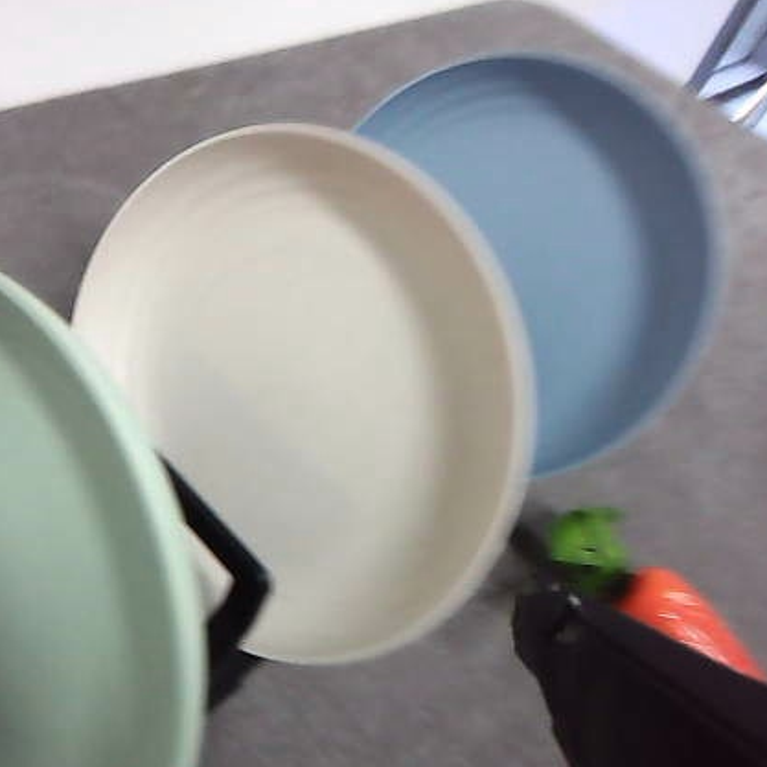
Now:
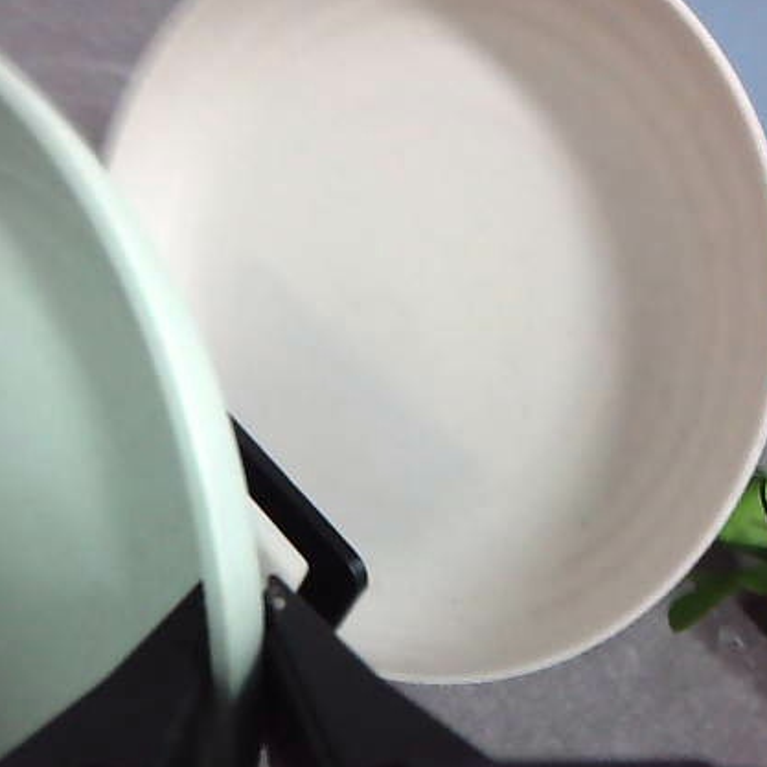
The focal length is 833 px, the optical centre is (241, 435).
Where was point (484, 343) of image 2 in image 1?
[356, 416]
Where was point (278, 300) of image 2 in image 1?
[214, 384]
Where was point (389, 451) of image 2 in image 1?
[294, 495]
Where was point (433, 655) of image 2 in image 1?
[326, 643]
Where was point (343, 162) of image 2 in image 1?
[257, 287]
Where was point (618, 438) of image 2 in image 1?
[441, 483]
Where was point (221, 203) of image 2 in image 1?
[171, 312]
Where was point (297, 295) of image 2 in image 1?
[227, 380]
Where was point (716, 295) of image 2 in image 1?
[491, 388]
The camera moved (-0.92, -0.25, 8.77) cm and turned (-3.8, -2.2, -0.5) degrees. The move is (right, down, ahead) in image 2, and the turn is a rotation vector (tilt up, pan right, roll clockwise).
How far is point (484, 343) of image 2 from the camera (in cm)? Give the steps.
Match in image 1: (356, 416)
Lens distortion: small
Without the rotation = (356, 416) rotated by (3.8, 2.2, 0.5) degrees = (390, 361)
Disparity in x = 390 - 484 = -94 px
Pixels from centre = 390 - 241 = 149 px
Depth = (focal length * move right - pixels from centre * move ahead) / disparity = (833 * (-0.92) - 149 * 8.77) / (-94) = (-766.36 - 1306.73) / (-94) = -2073.09 / (-94) = 22.1 cm
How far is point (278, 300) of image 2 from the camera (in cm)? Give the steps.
Match in image 1: (214, 384)
Lens distortion: small
Without the rotation = (214, 384) rotated by (3.8, 2.2, 0.5) degrees = (247, 328)
Disparity in x = 247 - 278 = -31 px
Pixels from centre = 247 - 241 = 6 px
Depth = (focal length * move right - pixels from centre * move ahead) / disparity = (833 * (-0.92) - 6 * 8.77) / (-31) = (-766.36 - 52.62) / (-31) = -818.98 / (-31) = 26.4 cm
